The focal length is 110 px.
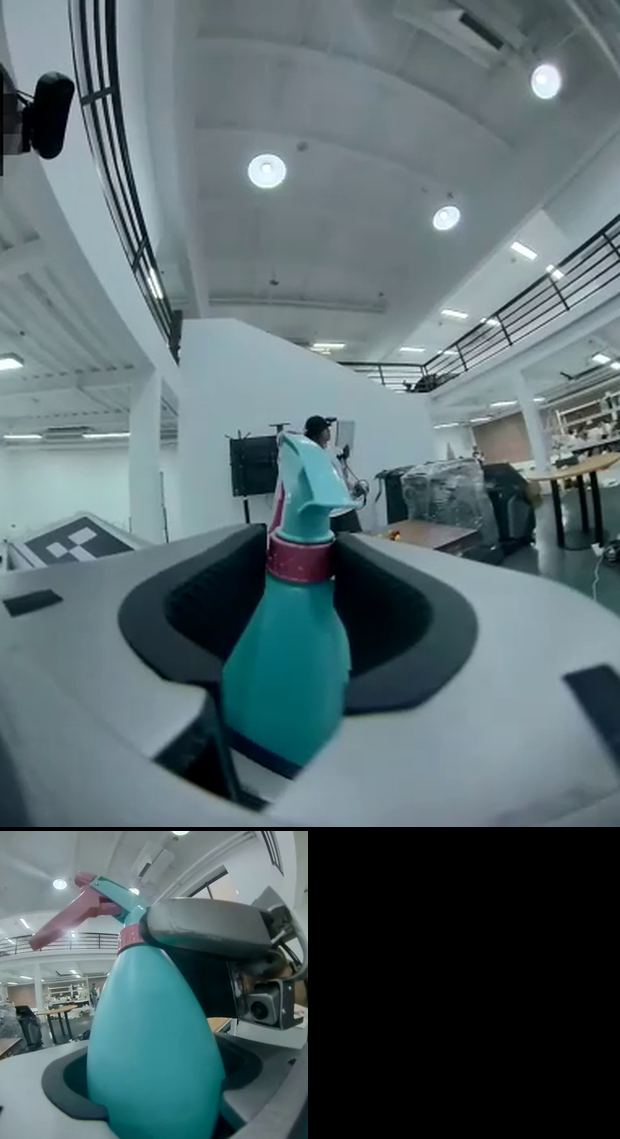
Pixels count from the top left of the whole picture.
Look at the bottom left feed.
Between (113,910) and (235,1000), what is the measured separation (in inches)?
5.46

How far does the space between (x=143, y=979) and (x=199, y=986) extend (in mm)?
57

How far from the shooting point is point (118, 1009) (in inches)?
1.95

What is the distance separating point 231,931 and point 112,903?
111 mm

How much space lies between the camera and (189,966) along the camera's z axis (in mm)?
90

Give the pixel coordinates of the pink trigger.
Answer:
(65, 922)

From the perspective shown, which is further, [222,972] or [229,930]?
[222,972]

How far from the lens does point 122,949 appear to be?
75 mm

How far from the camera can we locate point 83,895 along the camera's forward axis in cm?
8.5

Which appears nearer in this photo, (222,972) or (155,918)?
(155,918)

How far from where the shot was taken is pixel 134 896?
0.303 feet

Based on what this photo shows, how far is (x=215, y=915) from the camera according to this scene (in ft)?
0.133

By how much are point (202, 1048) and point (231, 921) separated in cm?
5.8

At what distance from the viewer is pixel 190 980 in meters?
0.090

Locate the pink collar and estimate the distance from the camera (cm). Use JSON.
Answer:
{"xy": [131, 937], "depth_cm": 7.4}

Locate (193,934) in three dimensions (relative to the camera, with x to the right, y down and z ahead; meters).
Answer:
(0.018, -0.023, 0.045)

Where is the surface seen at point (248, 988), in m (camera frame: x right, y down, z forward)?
(0.068, 0.002, 0.064)

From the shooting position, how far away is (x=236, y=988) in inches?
2.78
